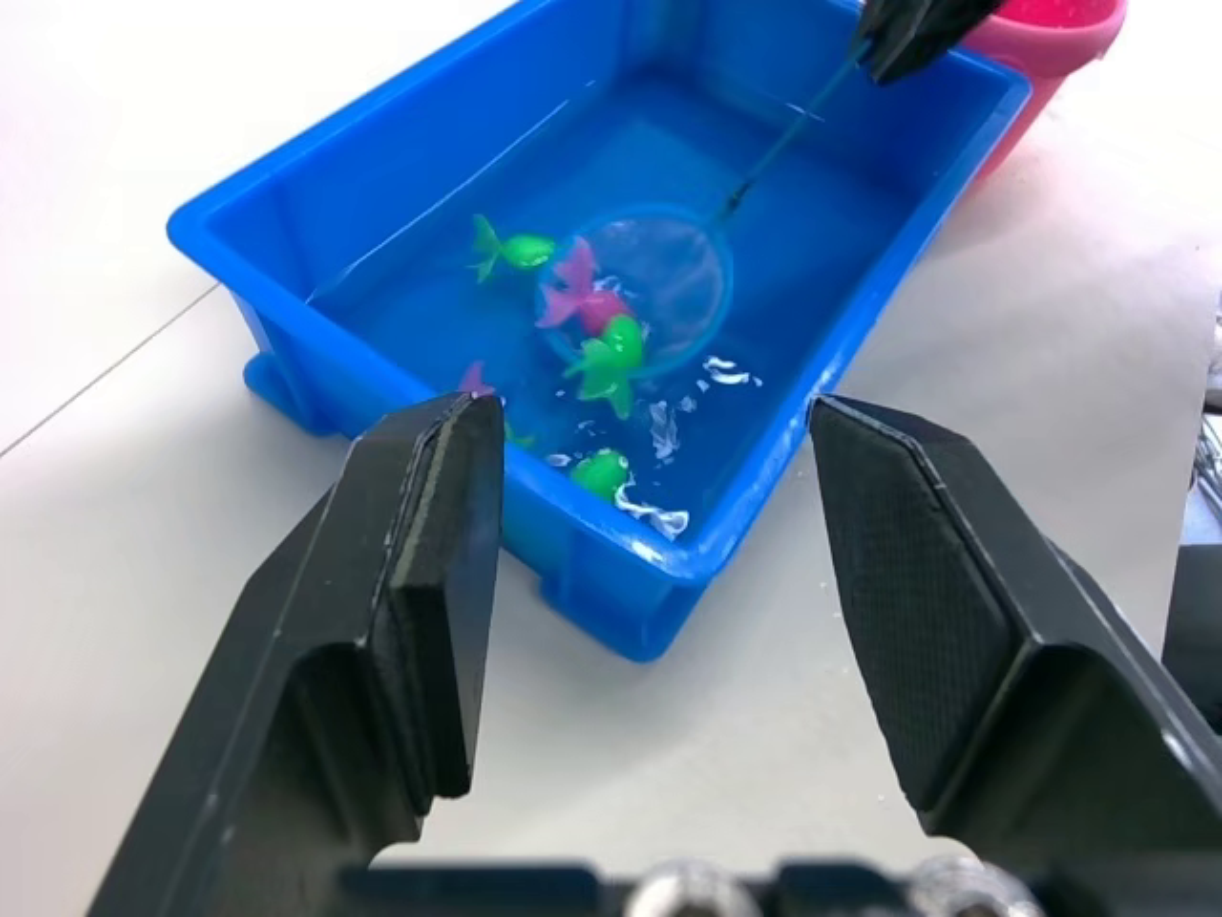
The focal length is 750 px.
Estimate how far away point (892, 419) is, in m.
0.081
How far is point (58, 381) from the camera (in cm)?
27.4
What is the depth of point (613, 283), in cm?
28.1
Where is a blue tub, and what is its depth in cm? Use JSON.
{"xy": [575, 109], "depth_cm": 33.8}
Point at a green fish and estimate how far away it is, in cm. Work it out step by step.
Location: (524, 253)
Edges: (475, 248), (553, 251)
Size in the image = sqrt((553 - 475)^2 + (251 - 248)^2) = 78 px
Actual size: about 3.0 cm
Distance from the camera = focal length * actual size / size in the image = 750 * 3.0 / 78 = 28.8 cm
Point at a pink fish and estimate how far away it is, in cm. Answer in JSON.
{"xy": [596, 306], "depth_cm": 26.4}
